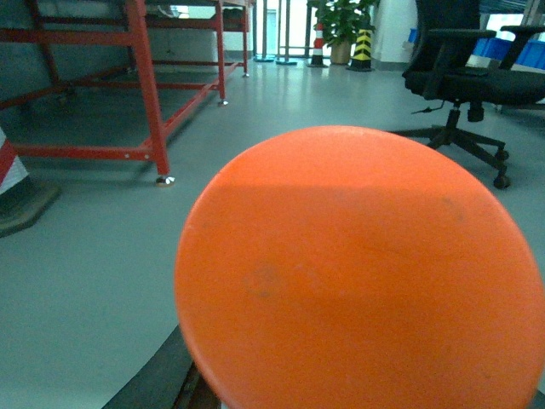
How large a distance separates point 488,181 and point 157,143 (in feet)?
4.840

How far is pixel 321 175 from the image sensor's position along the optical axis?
2.88 inches

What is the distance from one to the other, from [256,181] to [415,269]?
0.118ft

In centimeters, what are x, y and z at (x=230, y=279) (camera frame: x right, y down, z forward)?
(-0.9, 1.3, 6.3)

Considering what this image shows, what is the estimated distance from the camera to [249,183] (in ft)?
0.239

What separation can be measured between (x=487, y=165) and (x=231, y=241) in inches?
79.12

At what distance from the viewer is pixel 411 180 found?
0.072m

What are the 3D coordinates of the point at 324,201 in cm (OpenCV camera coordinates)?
(0.9, -0.2, 7.0)

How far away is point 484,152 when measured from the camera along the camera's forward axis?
1.568 meters

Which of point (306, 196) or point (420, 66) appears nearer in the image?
point (306, 196)

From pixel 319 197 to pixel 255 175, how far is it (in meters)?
0.015

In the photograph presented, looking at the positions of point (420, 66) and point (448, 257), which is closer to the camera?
point (448, 257)

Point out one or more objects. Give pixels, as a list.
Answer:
- capacitor [358, 264]

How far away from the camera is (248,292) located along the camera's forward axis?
0.062 m

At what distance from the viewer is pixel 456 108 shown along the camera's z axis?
5.404 feet

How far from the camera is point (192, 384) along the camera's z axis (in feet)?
0.220

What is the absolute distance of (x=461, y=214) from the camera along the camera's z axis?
0.068m
